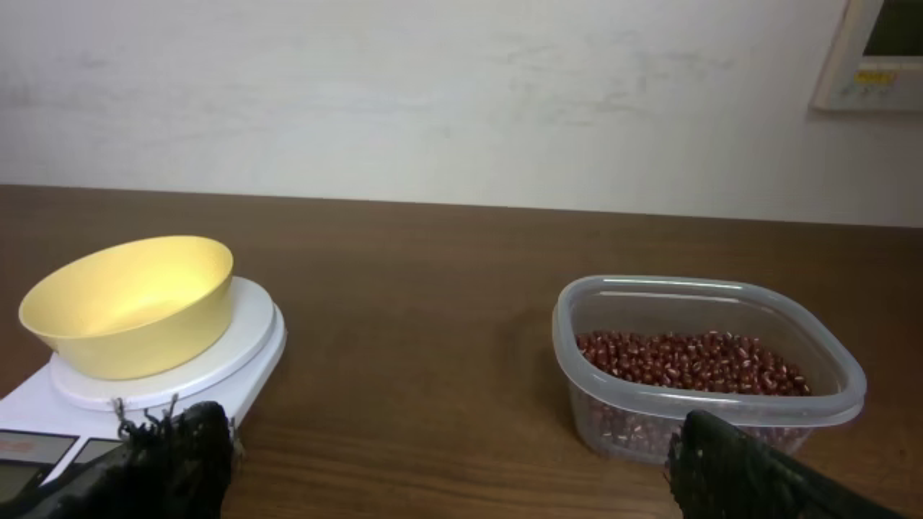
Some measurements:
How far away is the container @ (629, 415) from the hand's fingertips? 19.2 cm
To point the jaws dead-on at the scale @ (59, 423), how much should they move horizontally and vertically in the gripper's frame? left by 24.0 cm, then down by 13.5 cm
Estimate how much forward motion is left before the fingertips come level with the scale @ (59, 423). 13.9 cm
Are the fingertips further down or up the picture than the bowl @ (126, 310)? down
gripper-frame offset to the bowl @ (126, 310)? left by 24.5 cm, then down by 10.5 cm, then forward by 22.1 cm
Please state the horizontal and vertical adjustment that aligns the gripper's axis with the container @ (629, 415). right by 9.3 cm, then down by 11.2 cm
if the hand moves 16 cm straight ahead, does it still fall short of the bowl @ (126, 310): yes
